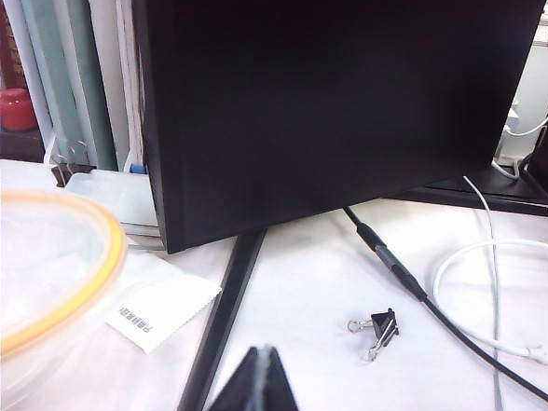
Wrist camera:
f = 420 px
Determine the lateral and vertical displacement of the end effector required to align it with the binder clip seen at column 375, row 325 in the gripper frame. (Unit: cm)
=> Right by 5.7 cm and down by 15.0 cm.
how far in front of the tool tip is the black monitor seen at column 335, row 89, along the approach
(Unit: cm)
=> Approximately 24.4 cm.
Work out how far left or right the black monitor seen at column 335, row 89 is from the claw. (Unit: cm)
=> Right by 2.9 cm.
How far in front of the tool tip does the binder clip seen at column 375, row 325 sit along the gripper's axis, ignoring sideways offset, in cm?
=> Approximately 15.4 cm.
